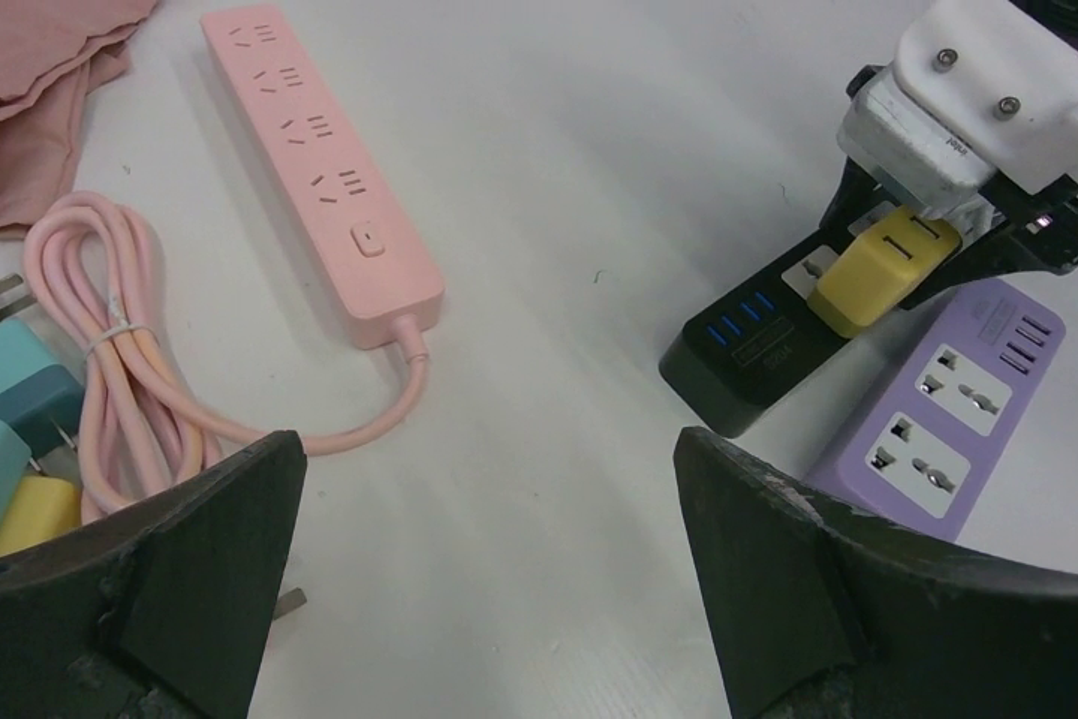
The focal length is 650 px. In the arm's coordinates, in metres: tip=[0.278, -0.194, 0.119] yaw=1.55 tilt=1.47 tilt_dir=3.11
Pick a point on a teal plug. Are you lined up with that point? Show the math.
Teal plug: pixel (0, 378)
Going straight down, the gripper lands at: (467, 575)
Offset right in the image ≈ -0.170 m
Offset up in the image ≈ 0.056 m
Image right, in the arm's axes = (cos(yaw), sin(yaw)) = (cos(1.55), sin(1.55)) = (0.021, 1.000)
Image up, in the arm's axes = (-sin(yaw), cos(yaw)) = (-1.000, 0.021)
Move = offset right × image right + offset up × image up = -0.170 × (0.021, 1.000) + 0.056 × (-1.000, 0.021) = (-0.060, -0.169) m
Goal = tip + move = (0.278, -0.194) + (-0.060, -0.169) = (0.218, -0.363) m
Length of the move = √((-0.060)² + (-0.169)²) = 0.179 m
Lined up (within 0.02 m)? 0.179 ≥ 0.02, so no
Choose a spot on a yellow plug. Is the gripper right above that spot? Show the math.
Yellow plug: pixel (900, 250)
Going straight down, the gripper lands at: (467, 575)
Offset right in the image ≈ 0.159 m
Offset up in the image ≈ 0.103 m
Image right, in the arm's axes = (cos(yaw), sin(yaw)) = (cos(1.55), sin(1.55)) = (0.021, 1.000)
Image up, in the arm's axes = (-sin(yaw), cos(yaw)) = (-1.000, 0.021)
Move = offset right × image right + offset up × image up = 0.159 × (0.021, 1.000) + 0.103 × (-1.000, 0.021) = (-0.100, 0.161) m
Goal = tip + move = (0.278, -0.194) + (-0.100, 0.161) = (0.178, -0.033) m
Length of the move = √((-0.100)² + 0.161²) = 0.190 m
Lined up (within 0.02 m)? 0.190 ≥ 0.02, so no
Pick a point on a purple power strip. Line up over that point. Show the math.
Purple power strip: pixel (914, 453)
Going straight down, the gripper lands at: (467, 575)
Offset right in the image ≈ 0.173 m
Offset up in the image ≈ 0.043 m
Image right, in the arm's axes = (cos(yaw), sin(yaw)) = (cos(1.55), sin(1.55)) = (0.021, 1.000)
Image up, in the arm's axes = (-sin(yaw), cos(yaw)) = (-1.000, 0.021)
Move = offset right × image right + offset up × image up = 0.173 × (0.021, 1.000) + 0.043 × (-1.000, 0.021) = (-0.039, 0.174) m
Goal = tip + move = (0.278, -0.194) + (-0.039, 0.174) = (0.239, -0.020) m
Length of the move = √((-0.039)² + 0.174²) = 0.178 m
Lined up to begin with (within 0.02 m)? 0.178 ≥ 0.02, so no
